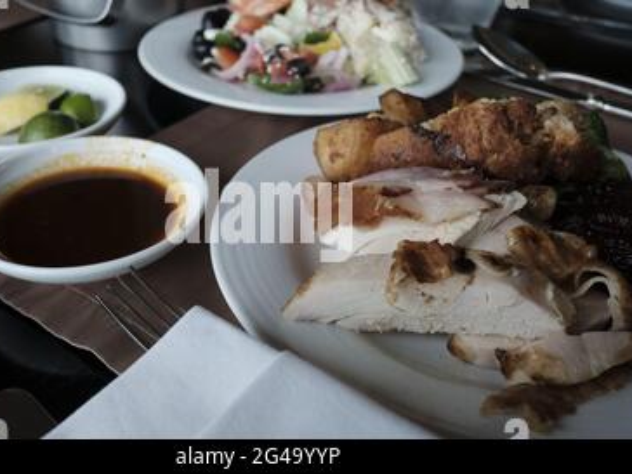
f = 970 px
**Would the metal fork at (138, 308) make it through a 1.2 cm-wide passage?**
no

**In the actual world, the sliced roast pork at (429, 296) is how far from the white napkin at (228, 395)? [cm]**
11.0

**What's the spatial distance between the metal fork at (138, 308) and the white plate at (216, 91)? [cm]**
23.4

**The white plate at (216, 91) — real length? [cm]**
22.5

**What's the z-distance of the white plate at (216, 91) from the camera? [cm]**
66.8

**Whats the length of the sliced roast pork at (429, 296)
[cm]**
12.4

